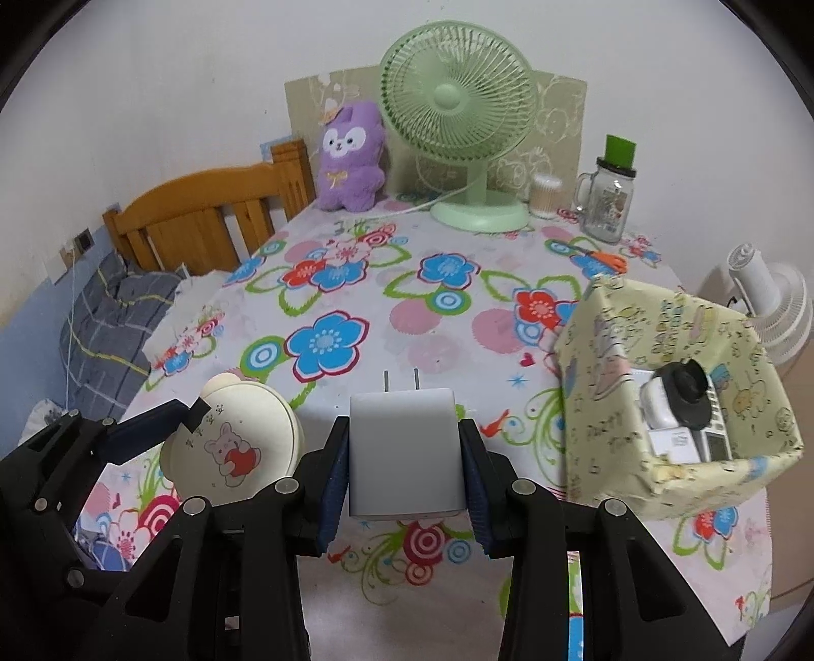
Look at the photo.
If the hand sits mid-frame, which side of it, right or left, has less room to spare because of the pale yellow gift bag at x=626, y=324?
Right

Would turning the camera left swing it toward or away from the pale yellow gift bag at x=626, y=324?
Away from

